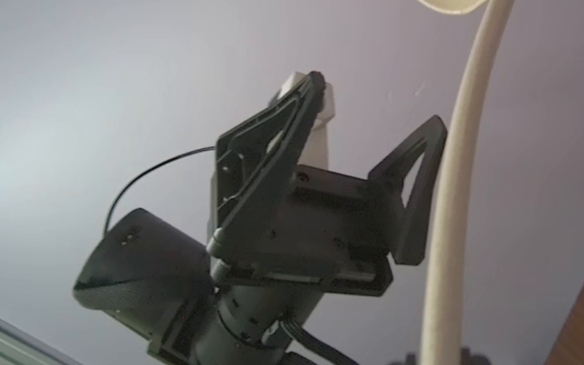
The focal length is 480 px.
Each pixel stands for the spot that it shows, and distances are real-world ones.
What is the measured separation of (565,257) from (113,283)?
0.638m

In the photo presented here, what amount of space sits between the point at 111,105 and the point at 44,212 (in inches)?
6.98

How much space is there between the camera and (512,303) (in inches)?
28.47

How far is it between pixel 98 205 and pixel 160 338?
518mm

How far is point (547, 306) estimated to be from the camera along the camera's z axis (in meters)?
0.713

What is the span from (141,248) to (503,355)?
0.616 meters

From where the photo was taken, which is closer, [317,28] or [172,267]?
[172,267]

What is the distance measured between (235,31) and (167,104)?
14.5 cm

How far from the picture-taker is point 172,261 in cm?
34.5

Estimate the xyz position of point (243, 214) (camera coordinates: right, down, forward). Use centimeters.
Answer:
(-2.1, 1.3, 25.8)

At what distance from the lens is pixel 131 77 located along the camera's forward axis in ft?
2.615

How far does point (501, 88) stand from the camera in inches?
26.66

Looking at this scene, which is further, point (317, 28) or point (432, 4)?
point (317, 28)

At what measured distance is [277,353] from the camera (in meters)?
0.349

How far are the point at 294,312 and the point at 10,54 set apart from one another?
70.2cm

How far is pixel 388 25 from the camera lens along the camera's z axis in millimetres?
704

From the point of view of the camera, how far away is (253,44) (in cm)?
75.3

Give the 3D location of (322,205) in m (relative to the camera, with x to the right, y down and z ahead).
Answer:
(0.021, 0.012, 0.295)

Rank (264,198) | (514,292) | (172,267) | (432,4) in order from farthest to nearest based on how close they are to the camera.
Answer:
(514,292)
(172,267)
(264,198)
(432,4)

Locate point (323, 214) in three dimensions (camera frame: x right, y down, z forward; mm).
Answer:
(21, 16, 290)

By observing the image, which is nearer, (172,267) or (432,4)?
(432,4)

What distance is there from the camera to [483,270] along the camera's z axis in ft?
2.376

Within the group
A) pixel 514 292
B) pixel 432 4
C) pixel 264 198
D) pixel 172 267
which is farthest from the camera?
pixel 514 292
